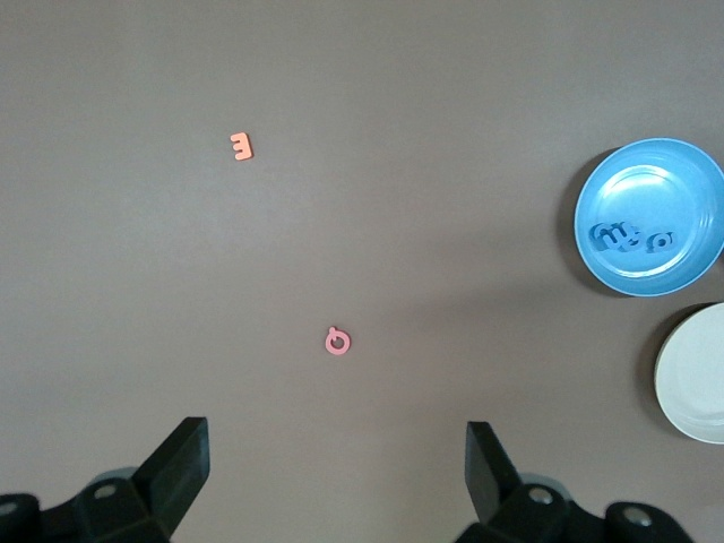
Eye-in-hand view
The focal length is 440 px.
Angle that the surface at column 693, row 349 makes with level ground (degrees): 5
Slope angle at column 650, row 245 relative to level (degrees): 2
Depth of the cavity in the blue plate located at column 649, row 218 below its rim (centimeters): 1.9
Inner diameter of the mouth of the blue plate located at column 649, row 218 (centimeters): 19.0
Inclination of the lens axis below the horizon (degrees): 82
